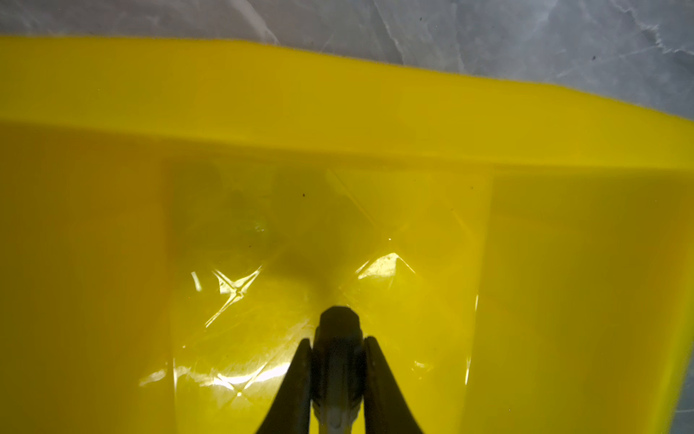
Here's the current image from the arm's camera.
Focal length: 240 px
Depth-wise, of point (326, 339) and point (611, 55), the nearer is point (326, 339).
As far as I can tell, point (492, 326) is 126 millimeters from the camera.
From the viewpoint of this photo, point (555, 363) is 94 millimeters away.
The distance of point (492, 326) from point (611, 55) is about 157 millimeters.
